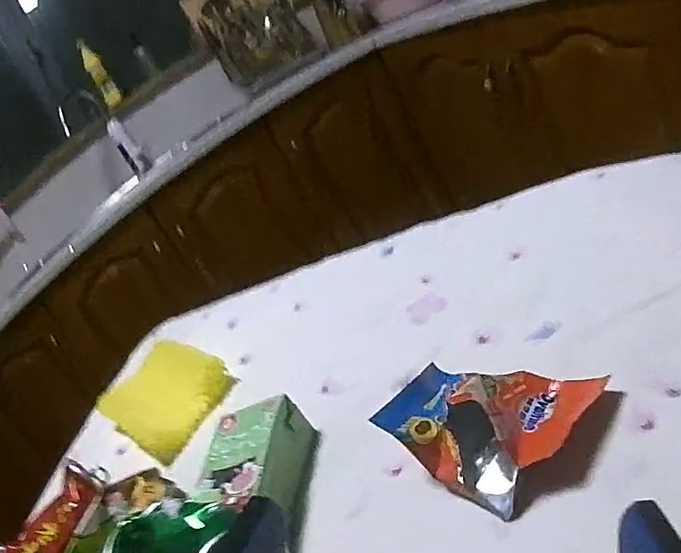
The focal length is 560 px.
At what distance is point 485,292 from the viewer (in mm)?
312

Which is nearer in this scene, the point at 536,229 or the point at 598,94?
the point at 536,229

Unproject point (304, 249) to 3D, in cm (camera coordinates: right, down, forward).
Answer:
(-9.0, -6.8, 140.2)

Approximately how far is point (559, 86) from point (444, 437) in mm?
867

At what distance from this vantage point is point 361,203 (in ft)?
4.692

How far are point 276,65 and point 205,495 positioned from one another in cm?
159.6

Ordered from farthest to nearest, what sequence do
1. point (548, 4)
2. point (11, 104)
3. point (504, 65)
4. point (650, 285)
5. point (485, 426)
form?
point (11, 104)
point (504, 65)
point (548, 4)
point (650, 285)
point (485, 426)

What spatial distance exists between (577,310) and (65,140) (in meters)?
1.808

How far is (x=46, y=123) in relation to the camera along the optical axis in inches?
63.97

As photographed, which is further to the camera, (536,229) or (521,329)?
(536,229)

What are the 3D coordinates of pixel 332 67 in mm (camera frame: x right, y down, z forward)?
(-36, -532, 1351)

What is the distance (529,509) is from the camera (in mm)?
179

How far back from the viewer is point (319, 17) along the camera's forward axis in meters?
1.685

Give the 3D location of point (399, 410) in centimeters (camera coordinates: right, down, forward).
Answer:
(2.4, 5.6, 22.6)

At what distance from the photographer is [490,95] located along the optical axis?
108.5 centimetres

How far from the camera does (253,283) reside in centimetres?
136.9

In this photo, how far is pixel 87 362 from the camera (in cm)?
124.8

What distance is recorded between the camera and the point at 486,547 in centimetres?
17.6

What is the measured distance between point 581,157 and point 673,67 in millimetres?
304

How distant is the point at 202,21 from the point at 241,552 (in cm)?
172.7

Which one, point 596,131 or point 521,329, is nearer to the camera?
point 521,329

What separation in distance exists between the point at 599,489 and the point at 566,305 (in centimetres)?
11.5

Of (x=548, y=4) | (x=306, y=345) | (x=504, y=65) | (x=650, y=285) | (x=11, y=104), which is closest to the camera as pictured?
(x=650, y=285)
